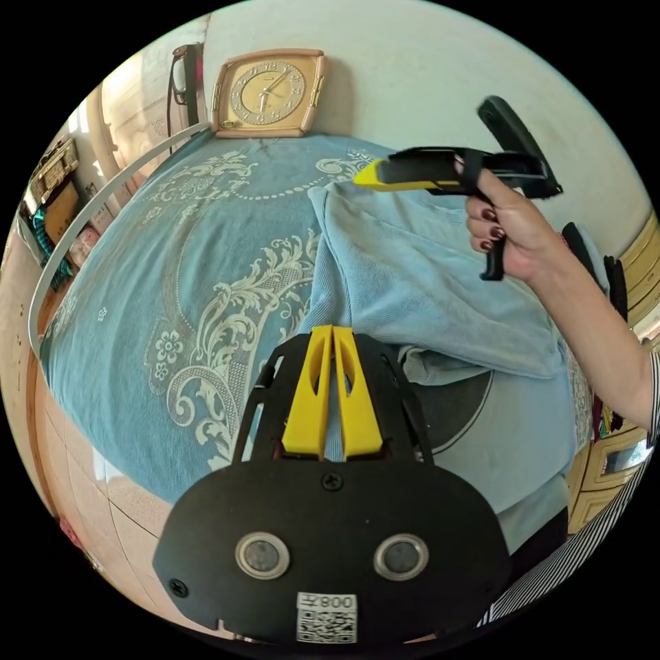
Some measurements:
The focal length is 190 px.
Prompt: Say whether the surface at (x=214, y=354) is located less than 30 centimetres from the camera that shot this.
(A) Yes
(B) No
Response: A

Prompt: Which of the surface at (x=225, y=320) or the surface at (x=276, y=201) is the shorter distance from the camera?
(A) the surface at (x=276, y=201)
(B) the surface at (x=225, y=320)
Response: B

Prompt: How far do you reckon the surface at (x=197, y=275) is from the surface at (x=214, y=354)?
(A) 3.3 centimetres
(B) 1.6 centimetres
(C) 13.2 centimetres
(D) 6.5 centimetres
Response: C

